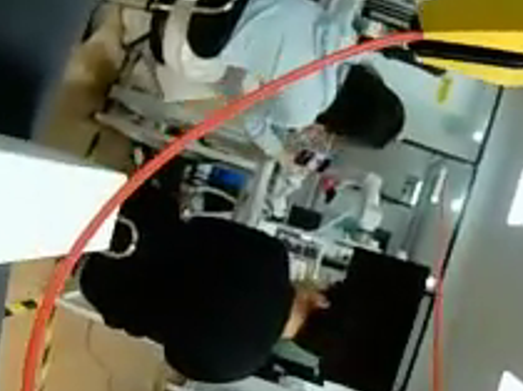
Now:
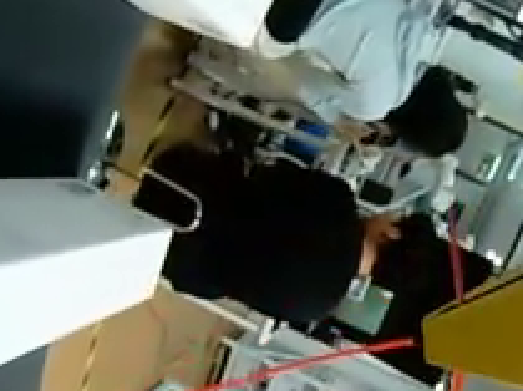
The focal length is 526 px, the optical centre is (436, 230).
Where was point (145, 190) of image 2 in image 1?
hidden
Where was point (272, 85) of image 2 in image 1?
[196, 111]
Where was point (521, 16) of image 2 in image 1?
hidden
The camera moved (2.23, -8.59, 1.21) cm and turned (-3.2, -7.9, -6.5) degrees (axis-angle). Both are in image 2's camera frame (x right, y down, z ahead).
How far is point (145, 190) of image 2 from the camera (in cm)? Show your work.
In image 1: hidden, so can't triangulate
Depth by eye ≈ 130.3 cm
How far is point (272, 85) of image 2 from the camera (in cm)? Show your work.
In image 1: (196, 111)
Lens distortion: too large to triangulate
Depth by eye ≈ 183.5 cm
